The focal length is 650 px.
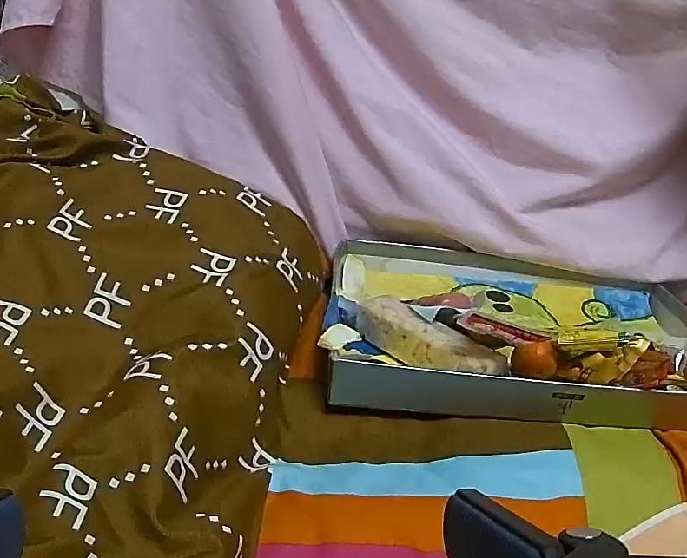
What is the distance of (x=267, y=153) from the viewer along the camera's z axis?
0.636 metres

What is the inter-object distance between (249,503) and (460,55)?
1.664 ft

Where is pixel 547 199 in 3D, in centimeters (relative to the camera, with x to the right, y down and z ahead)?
(21.4, -8.5, 65.3)

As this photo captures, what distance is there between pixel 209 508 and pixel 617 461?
272 mm

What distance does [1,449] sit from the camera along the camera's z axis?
0.288 m

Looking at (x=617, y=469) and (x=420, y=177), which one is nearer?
(x=617, y=469)

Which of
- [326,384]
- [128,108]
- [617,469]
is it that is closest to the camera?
[617,469]

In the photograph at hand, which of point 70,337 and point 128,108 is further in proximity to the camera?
point 128,108

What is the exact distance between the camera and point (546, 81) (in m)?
0.667

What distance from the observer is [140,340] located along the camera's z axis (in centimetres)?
39.1

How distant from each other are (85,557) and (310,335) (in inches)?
10.63

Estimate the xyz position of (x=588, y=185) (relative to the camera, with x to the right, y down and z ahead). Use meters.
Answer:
(0.263, -0.102, 0.656)

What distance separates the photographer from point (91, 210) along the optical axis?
0.441 metres

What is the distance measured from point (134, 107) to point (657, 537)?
23.21 inches

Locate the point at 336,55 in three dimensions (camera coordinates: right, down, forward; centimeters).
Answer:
(-0.1, -23.0, 64.0)

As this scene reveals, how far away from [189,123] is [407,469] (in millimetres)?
418

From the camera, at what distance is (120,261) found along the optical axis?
417 mm

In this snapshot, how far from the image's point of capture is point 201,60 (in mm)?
627

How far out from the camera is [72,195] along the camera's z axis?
43.6 centimetres

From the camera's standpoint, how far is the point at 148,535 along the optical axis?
28.0cm

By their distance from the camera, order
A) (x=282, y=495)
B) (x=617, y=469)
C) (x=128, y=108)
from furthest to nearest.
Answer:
(x=128, y=108) → (x=617, y=469) → (x=282, y=495)

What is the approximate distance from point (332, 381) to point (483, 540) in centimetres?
31.7

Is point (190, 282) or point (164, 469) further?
point (190, 282)
